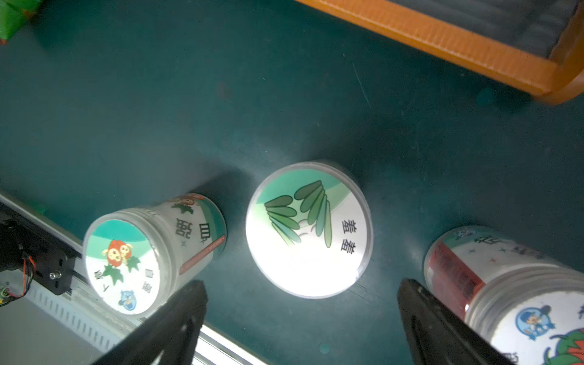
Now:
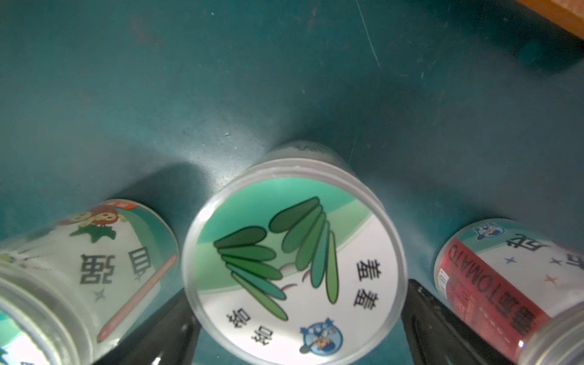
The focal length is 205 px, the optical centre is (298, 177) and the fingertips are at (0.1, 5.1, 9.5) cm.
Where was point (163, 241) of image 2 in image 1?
[218, 223]
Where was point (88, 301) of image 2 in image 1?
[178, 245]
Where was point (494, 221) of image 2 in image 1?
[472, 227]
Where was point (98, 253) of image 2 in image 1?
[184, 220]
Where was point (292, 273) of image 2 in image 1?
[305, 225]
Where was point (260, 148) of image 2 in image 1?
[287, 161]
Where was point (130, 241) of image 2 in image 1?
[200, 218]
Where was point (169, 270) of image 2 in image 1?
[219, 245]
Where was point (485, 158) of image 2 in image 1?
[459, 175]
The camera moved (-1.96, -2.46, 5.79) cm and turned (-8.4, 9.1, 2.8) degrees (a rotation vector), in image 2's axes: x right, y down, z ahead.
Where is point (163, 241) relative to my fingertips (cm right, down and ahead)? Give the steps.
Same point in image 1: (218, 223)
Lens distortion: small
Corrected for the turn = (218, 223) rotated by (8.4, -9.1, -2.8) degrees = (182, 199)
Shift in y = 199 - 241 = -42 px
Pixels from centre = 199 - 177 = 22 px
Depth = (focal length * move down - pixels from centre * move ahead) / shift = (205 * (-2.46) - 22 * 5.79) / (-42) = (-504.3 - 127.38) / (-42) = -631.68 / (-42) = 15.0 cm
Right of the camera ≈ -10.0 cm
Down from the camera ≈ 4.4 cm
Offset = (right, down, depth) - fingertips = (-10.0, 4.4, 15.0) - (0.1, 5.1, 9.5) = (-10.1, -0.7, 5.5) cm
Would the fingertips close on that exact spot? no
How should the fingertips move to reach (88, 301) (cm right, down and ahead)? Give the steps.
Same point in image 1: (178, 245)
Lens distortion: small
Corrected for the turn = (178, 245) rotated by (8.4, -9.1, -2.8) degrees = (139, 225)
Shift in y = 225 - 301 = -76 px
Pixels from centre = 225 - 177 = 48 px
Depth = (focal length * move down - pixels from centre * move ahead) / shift = (205 * (-2.46) - 48 * 5.79) / (-76) = (-504.3 - 277.92) / (-76) = -782.22 / (-76) = 10.3 cm
Right of the camera ≈ -10.6 cm
Down from the camera ≈ 5.8 cm
Offset = (right, down, depth) - fingertips = (-10.6, 5.8, 10.3) - (0.1, 5.1, 9.5) = (-10.7, 0.7, 0.8) cm
Would the fingertips close on that exact spot? no
